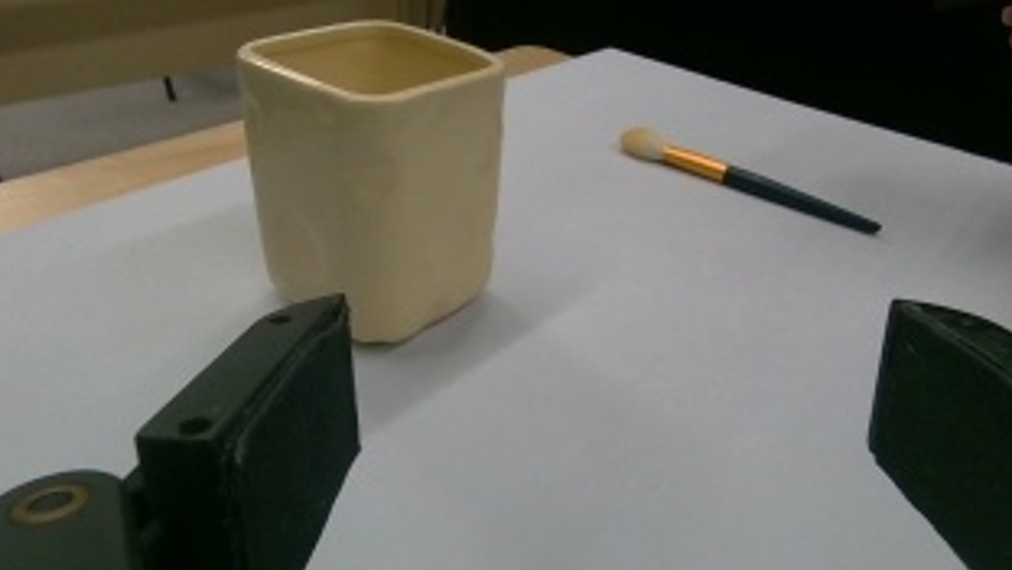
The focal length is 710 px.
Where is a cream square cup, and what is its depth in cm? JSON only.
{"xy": [411, 203], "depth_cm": 26.7}
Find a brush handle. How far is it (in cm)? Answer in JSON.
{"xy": [746, 180], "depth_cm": 46.7}
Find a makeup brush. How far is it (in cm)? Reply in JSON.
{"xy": [645, 144], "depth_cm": 49.5}
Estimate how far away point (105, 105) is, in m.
2.195
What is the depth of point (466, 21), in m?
1.673
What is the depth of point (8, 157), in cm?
187.6
